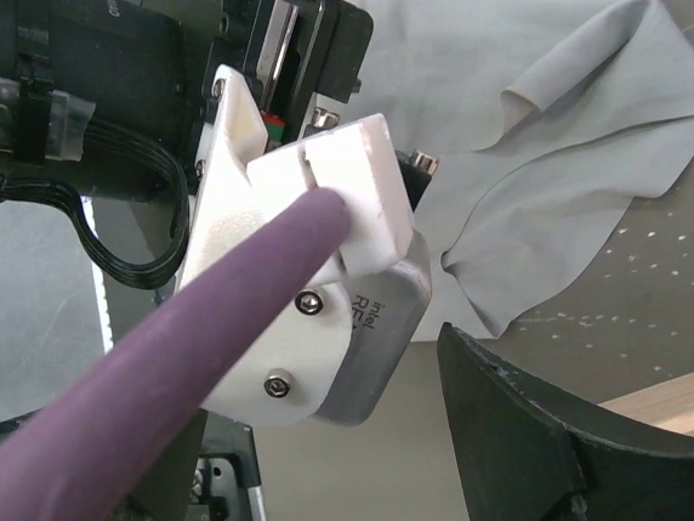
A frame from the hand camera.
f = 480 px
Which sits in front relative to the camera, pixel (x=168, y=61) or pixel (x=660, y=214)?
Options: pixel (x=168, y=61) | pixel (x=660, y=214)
pixel (x=168, y=61)
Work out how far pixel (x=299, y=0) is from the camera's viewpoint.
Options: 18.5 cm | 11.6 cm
11.6 cm
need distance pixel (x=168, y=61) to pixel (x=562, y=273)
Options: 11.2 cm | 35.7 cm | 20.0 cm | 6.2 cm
20.0 cm
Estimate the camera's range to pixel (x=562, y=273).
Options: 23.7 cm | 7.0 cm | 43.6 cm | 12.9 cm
23.7 cm
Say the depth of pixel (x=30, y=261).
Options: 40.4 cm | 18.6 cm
40.4 cm
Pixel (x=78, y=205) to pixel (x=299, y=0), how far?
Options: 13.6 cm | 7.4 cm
7.4 cm
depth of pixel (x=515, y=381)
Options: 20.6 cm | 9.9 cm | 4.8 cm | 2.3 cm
9.9 cm
